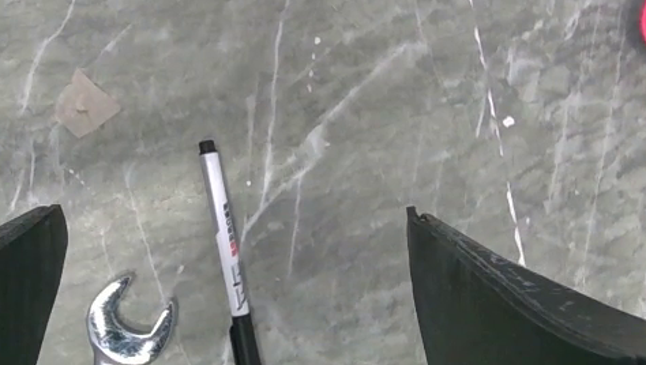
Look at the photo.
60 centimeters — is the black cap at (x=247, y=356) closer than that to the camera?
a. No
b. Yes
b.
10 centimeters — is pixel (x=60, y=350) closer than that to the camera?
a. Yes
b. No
b.
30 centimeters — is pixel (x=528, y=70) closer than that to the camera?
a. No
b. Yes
a.
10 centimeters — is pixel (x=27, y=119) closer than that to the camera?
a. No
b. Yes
a.
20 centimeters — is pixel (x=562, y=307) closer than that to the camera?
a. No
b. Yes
b.
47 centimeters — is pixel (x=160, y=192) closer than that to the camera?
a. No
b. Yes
b.
